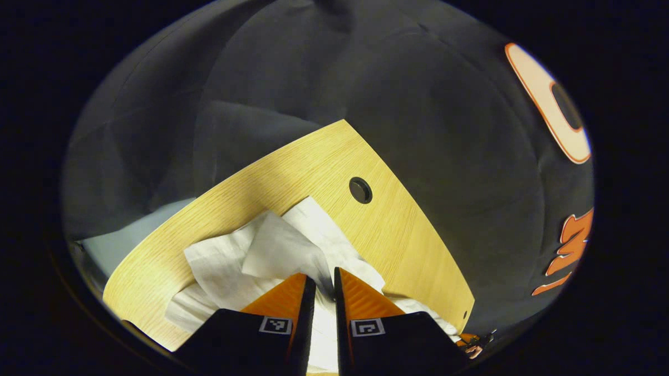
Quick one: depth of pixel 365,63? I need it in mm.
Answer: Roughly 254 mm.
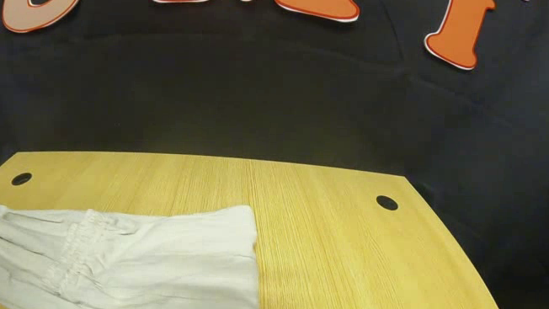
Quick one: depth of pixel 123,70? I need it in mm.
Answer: Roughly 467 mm.
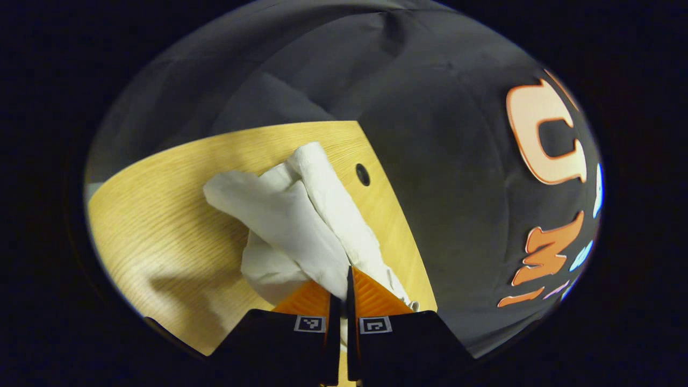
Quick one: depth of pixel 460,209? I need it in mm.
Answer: Roughly 335 mm.
